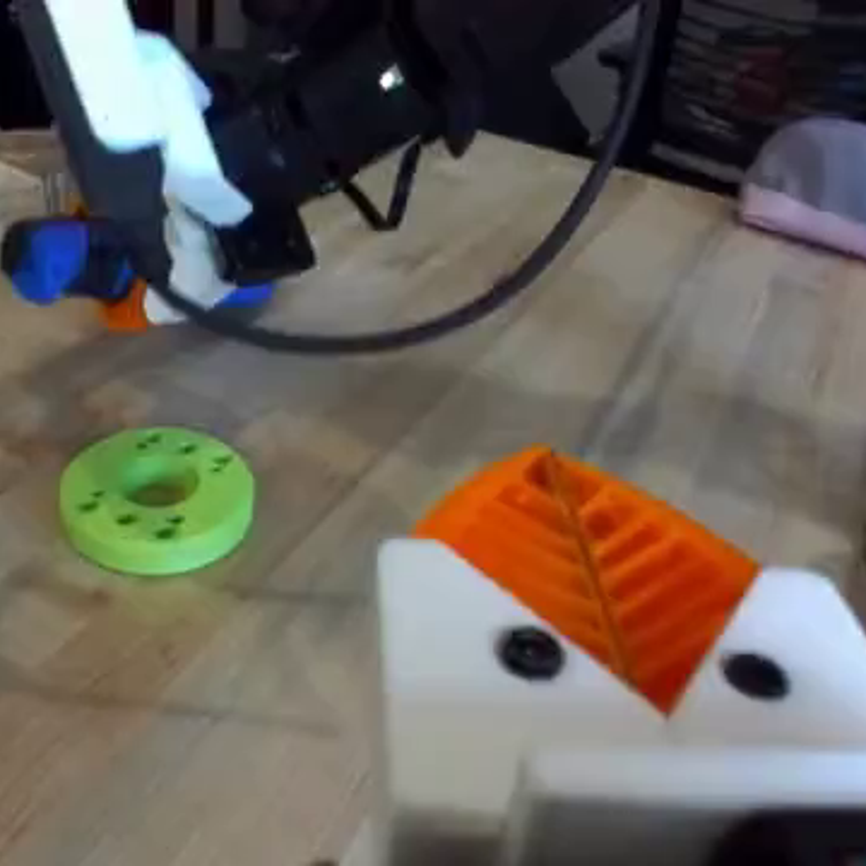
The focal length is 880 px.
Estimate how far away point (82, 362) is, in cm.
51.9
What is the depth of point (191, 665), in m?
0.350
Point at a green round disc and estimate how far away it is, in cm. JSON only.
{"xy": [155, 482], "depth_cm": 42.4}
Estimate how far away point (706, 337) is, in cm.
61.9
